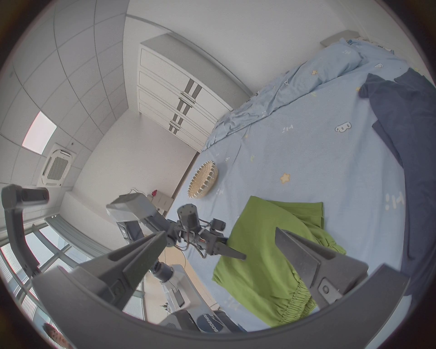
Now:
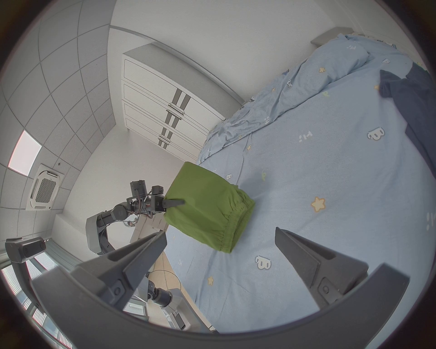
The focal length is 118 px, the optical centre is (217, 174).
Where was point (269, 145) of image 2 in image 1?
[261, 135]
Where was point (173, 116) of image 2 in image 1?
[184, 103]
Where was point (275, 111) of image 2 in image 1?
[271, 106]
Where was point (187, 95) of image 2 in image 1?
[198, 85]
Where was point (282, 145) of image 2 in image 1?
[270, 135]
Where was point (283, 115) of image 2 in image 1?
[277, 110]
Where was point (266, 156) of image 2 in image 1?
[257, 143]
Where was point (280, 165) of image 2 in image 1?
[265, 150]
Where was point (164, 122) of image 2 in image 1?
[176, 108]
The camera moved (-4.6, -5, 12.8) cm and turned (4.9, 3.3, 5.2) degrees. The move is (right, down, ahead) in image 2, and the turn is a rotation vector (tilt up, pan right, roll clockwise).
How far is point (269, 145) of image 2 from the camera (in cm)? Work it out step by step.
Match in image 1: (261, 135)
Lens distortion: small
Without the rotation = (261, 135) rotated by (-4.9, -3.3, -5.2) degrees = (249, 143)
Shift in x = 249 - 269 = -20 px
Pixels from centre = 249 - 217 = 32 px
Depth = (focal length · move right - pixels from centre · move ahead) / shift = (118 · (-4.6) - 32 · 12.8) / (-20) = (-542.8 - 409.6) / (-20) = -952.4 / (-20) = 47.6 cm
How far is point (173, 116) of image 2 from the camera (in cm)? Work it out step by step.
Match in image 1: (184, 103)
Lens distortion: too large to triangulate
Estimated depth ≈ 147.4 cm
